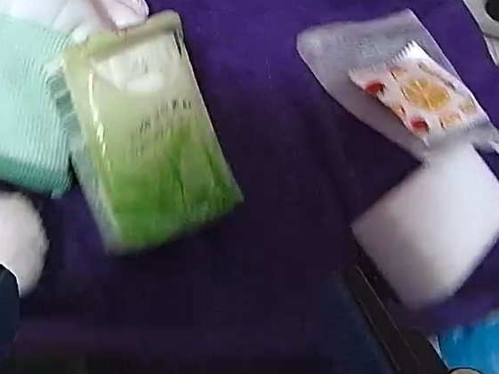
| the small green tissue packet grip opening | 5.4 cm |
| max dimension of the small green tissue packet | 7.8 cm |
| the purple terry towel distance from lens | 20.6 cm |
